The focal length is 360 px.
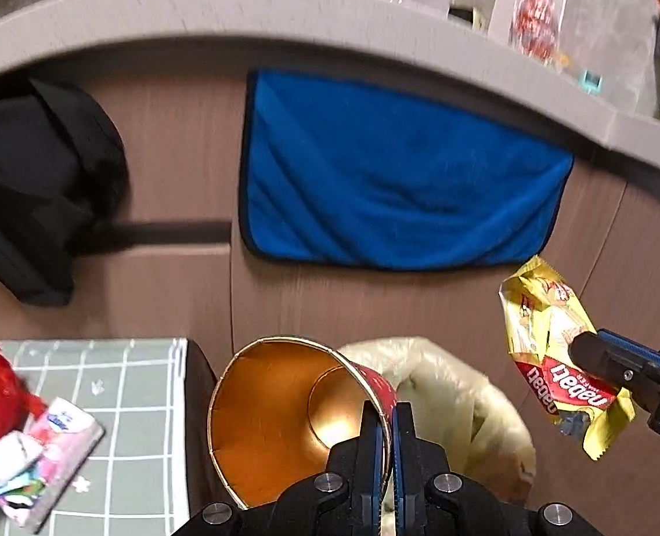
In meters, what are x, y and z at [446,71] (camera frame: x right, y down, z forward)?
(0.091, -0.173, 0.262)

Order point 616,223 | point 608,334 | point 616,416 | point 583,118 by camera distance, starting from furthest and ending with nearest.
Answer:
1. point 616,223
2. point 583,118
3. point 608,334
4. point 616,416

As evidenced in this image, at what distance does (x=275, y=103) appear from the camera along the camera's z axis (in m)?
0.262

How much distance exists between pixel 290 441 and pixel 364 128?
0.248 m

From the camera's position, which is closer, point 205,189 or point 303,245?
point 205,189

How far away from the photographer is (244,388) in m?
0.131

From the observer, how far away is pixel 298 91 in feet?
0.867

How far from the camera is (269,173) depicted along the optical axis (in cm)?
28.7

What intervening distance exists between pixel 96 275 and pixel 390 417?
318 mm

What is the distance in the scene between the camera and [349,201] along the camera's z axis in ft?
1.031

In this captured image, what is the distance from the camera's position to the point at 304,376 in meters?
0.145

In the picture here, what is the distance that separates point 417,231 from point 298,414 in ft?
0.805

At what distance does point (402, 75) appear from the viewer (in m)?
0.280

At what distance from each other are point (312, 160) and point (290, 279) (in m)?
0.118

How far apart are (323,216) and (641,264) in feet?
1.174

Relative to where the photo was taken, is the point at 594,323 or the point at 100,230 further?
the point at 594,323

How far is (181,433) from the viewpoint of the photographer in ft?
0.799

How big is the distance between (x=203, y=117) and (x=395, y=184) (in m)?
0.179

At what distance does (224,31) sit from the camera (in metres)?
0.216

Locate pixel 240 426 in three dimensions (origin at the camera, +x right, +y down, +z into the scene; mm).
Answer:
(-37, 60, 126)

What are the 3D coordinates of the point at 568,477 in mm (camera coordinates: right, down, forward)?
(325, 286, 348)

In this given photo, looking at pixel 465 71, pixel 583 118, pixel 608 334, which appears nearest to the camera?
pixel 608 334

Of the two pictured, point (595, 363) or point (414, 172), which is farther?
point (414, 172)
